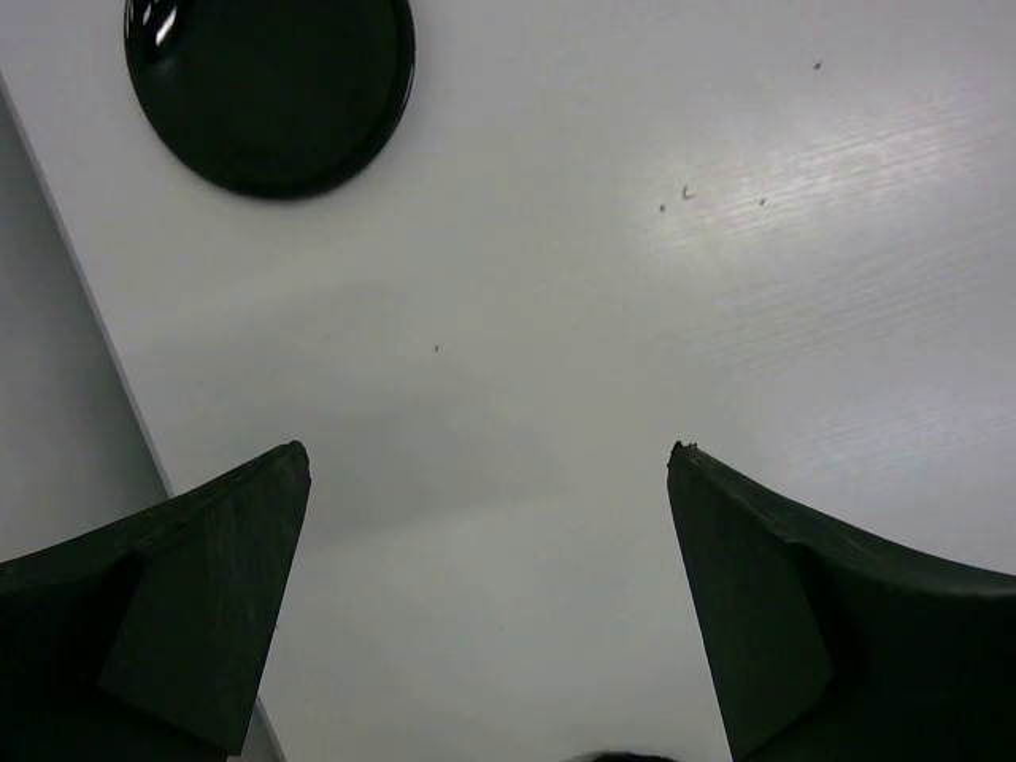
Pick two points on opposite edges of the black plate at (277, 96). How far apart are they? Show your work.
Real size ~ 14.1 cm
Opposite edges: (138, 99), (407, 99)
Size in pixels = 407 - 138 = 269 px
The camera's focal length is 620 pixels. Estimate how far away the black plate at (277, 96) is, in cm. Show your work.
Depth = focal length * real size / size in pixels = 620 * 14.1 / 269 = 32.5 cm
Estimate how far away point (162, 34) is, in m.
0.317
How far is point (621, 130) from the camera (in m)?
0.323
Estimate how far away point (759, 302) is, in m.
0.335
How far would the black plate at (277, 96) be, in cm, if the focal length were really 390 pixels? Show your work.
Depth = focal length * real size / size in pixels = 390 * 14.1 / 269 = 20.4 cm
